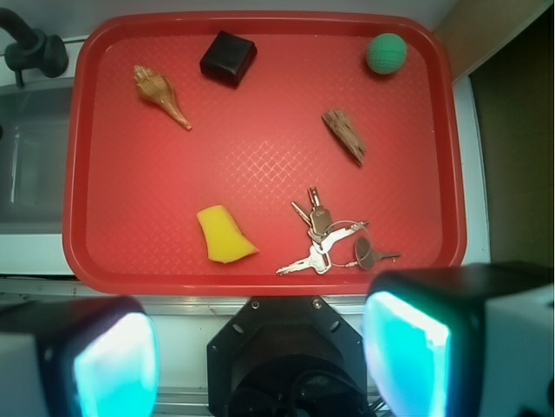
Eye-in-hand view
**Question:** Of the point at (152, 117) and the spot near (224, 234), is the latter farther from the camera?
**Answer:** No

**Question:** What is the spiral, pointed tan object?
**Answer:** It is a seashell.

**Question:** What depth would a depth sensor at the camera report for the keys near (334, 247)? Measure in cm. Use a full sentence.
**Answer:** Measured from the camera, the keys near (334, 247) are 28.7 centimetres away.

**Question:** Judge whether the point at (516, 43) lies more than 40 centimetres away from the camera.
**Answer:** No

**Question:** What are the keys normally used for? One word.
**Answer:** Unlocking

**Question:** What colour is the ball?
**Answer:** The ball is green.

